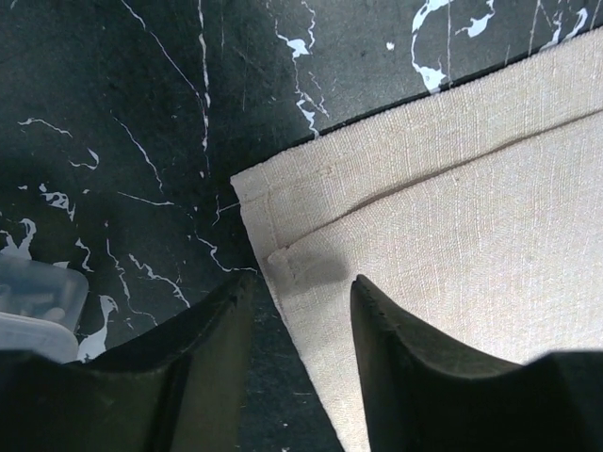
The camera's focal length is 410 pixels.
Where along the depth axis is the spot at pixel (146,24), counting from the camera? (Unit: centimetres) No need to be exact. Approximately 11 cm.
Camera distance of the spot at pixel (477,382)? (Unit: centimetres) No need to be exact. Approximately 4 cm.
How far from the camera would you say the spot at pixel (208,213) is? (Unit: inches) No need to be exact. Approximately 6 in.
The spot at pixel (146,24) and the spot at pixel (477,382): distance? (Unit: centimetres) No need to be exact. Approximately 11 cm.
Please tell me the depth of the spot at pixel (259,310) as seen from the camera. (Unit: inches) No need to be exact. Approximately 7 in.
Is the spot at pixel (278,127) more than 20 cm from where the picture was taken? No.
